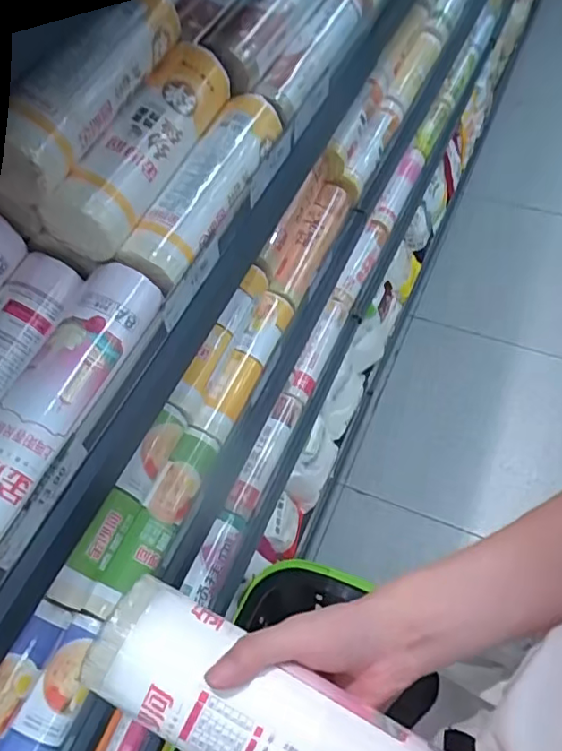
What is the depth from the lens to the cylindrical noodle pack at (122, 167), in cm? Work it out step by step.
Opposite edges: (209, 50), (62, 252)
Actual span parallel to the image plane ≈ 22.5 cm
Apparent span = √((209 − 62)² + (252 − 50)²) = 250 px
Focal length ≈ 570 px
Distance from the camera = focal length × actual span ÷ apparent span = 570 × 22.5 ÷ 250 = 51.3 cm
